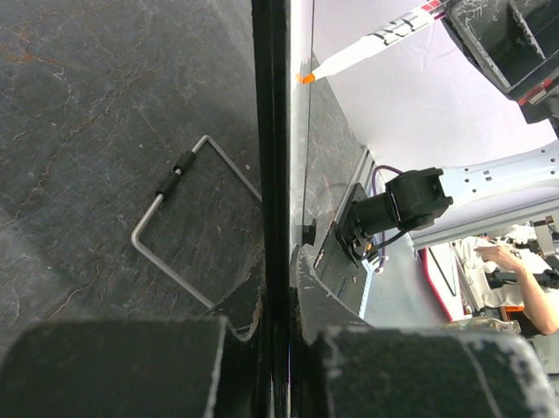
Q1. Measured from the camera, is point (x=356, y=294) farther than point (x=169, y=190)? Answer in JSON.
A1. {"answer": true}

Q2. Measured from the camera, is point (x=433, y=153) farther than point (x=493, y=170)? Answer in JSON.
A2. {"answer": true}

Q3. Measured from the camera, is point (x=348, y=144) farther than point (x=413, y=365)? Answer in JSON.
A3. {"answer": true}

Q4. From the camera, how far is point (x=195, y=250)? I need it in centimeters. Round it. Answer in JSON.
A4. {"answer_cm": 28}

